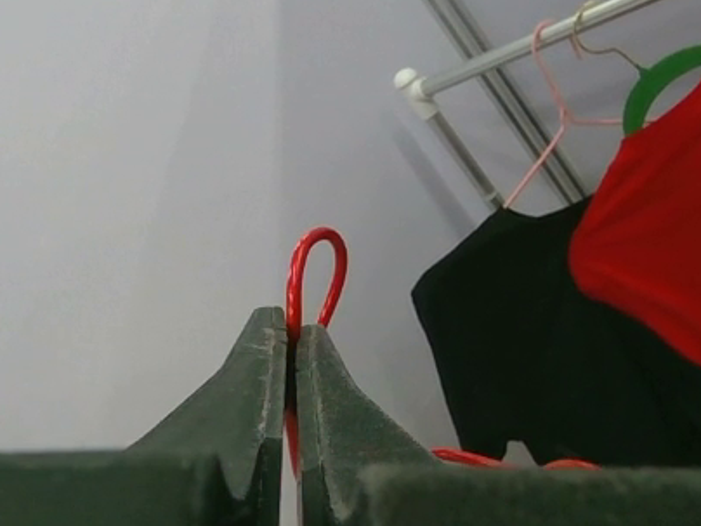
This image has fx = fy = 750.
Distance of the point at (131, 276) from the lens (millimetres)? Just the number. 748
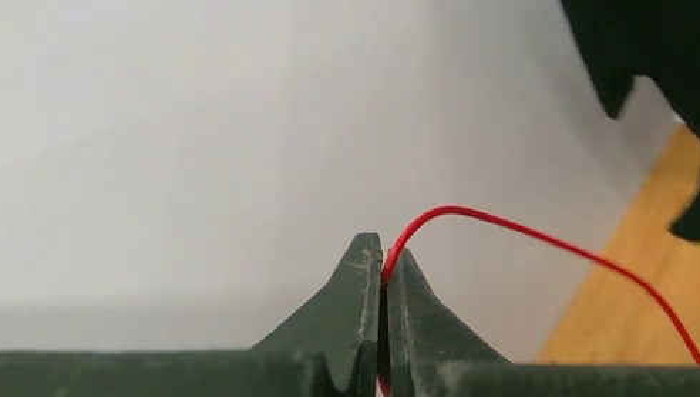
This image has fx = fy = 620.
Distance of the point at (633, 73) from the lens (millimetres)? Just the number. 713
